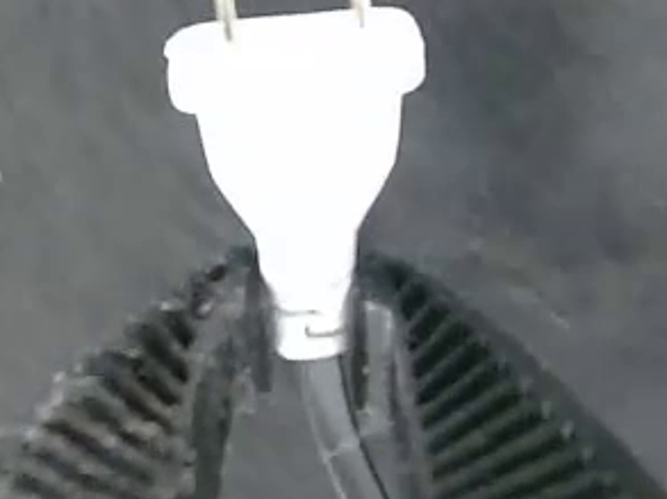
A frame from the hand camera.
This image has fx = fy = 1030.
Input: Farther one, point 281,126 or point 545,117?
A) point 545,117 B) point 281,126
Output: A) point 545,117
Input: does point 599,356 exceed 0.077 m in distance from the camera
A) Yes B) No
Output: A) Yes
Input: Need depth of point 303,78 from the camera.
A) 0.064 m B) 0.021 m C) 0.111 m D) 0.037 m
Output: C) 0.111 m
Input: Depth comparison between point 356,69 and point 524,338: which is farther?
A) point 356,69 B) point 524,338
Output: B) point 524,338
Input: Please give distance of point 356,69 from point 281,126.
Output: 0.011 m
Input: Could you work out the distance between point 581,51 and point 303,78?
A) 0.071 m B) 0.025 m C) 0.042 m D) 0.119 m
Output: C) 0.042 m
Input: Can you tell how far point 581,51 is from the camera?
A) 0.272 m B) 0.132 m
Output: B) 0.132 m
